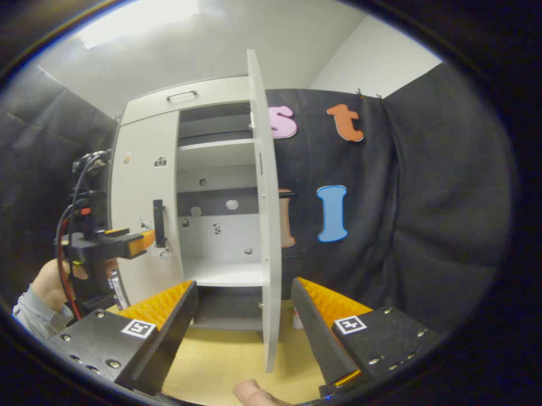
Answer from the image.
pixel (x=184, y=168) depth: 0.679 m
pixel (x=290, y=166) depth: 0.818 m
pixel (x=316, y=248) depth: 0.832 m
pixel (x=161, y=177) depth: 0.416 m
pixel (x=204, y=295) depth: 0.707 m
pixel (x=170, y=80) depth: 1.385 m
